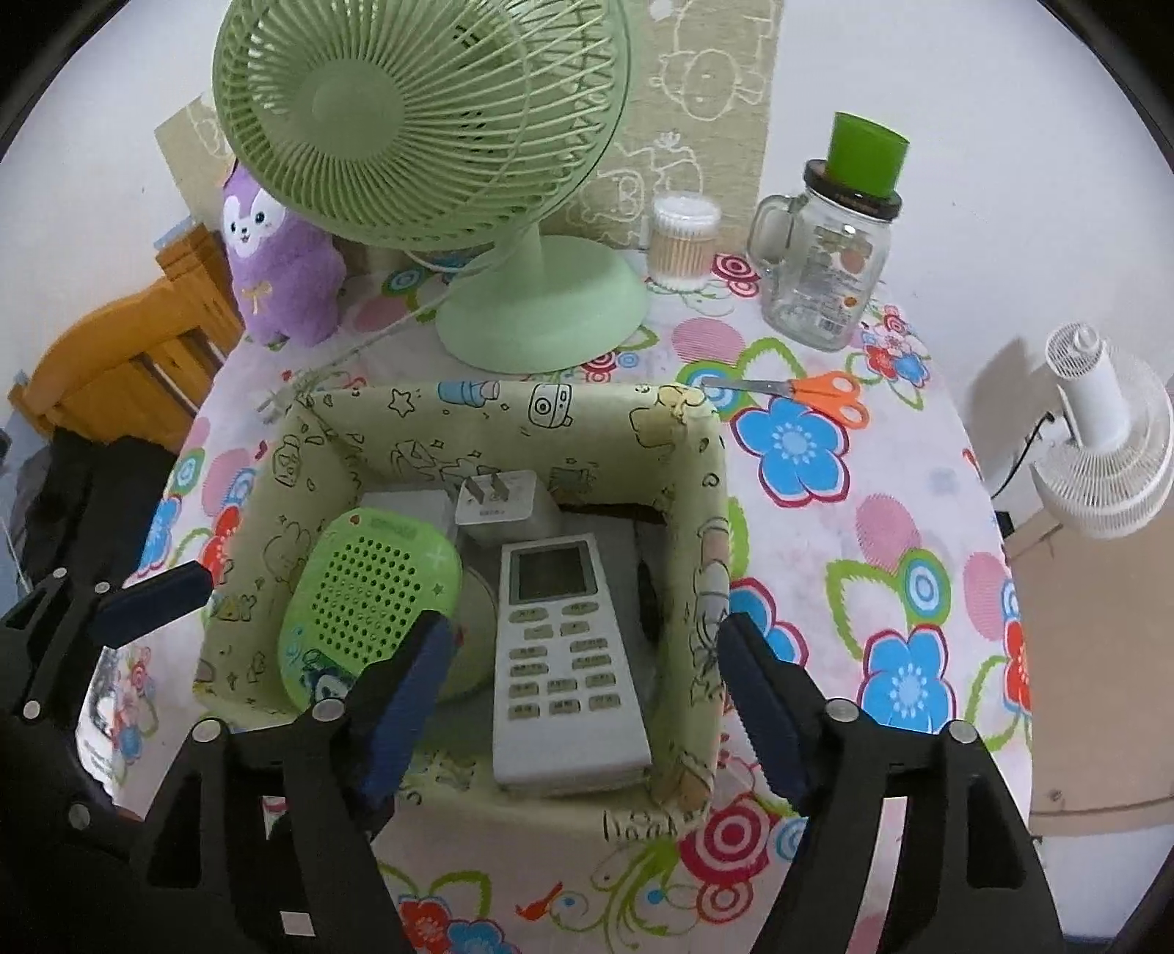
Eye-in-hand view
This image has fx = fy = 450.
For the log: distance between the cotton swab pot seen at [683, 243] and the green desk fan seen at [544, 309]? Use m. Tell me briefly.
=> 0.124 m or so.
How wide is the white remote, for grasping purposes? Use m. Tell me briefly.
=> I'd put it at 0.044 m.
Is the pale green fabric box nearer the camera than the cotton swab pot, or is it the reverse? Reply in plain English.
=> The pale green fabric box, by the look of it.
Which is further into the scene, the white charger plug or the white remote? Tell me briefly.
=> Farther: the white charger plug
